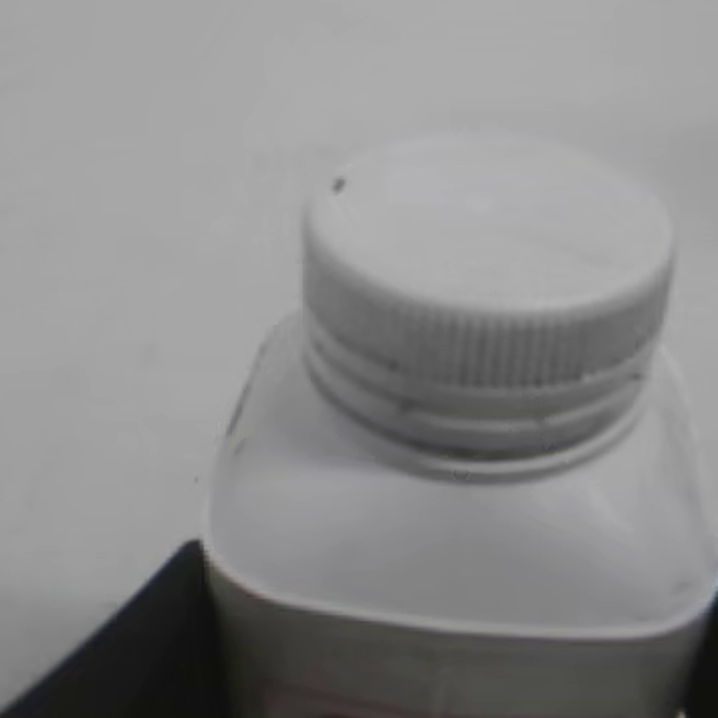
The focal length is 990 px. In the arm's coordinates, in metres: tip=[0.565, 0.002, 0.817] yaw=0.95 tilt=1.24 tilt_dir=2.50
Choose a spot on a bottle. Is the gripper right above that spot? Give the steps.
Bottle: at (460, 561)
Going straight down, the gripper lands at: (462, 617)
Gap right in the image ≈ -0.002 m
Gap up in the image ≈ -0.009 m (measured parallel to the ground, though from here the point appears above the landing spot)
Image right, in the arm's axes = (cos(yaw), sin(yaw)) = (cos(0.95), sin(0.95)) = (0.582, 0.813)
Image up, in the arm's axes = (-sin(yaw), cos(yaw)) = (-0.813, 0.582)
Move = gap right × image right + gap up × image up = -0.002 × (0.582, 0.813) + (-0.009) × (-0.813, 0.582) = (0.006, -0.007) m
Target = tip + move = (0.565, 0.002) + (0.006, -0.007) = (0.571, -0.005) m
Length of the move = √(0.006² + (-0.007)²) = 0.009 m
Lined up (within 0.02 m)? 0.009 < 0.02, so yes
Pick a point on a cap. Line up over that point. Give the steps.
Cap: at (491, 287)
Going straight down, the gripper lands at: (462, 617)
Gap right in the image ≈ -0.001 m
Gap up in the image ≈ 0.007 m
Image right, in the arm's axes = (cos(yaw), sin(yaw)) = (cos(0.95), sin(0.95)) = (0.582, 0.813)
Image up, in the arm's axes = (-sin(yaw), cos(yaw)) = (-0.813, 0.582)
Move = gap right × image right + gap up × image up = -0.001 × (0.582, 0.813) + 0.007 × (-0.813, 0.582) = (-0.006, 0.003) m
Target = tip + move = (0.565, 0.002) + (-0.006, 0.003) = (0.559, 0.005) m
Length of the move = √((-0.006)² + 0.003²) = 0.007 m
Lined up before moving (within 0.02 m)? 0.007 < 0.02, so yes
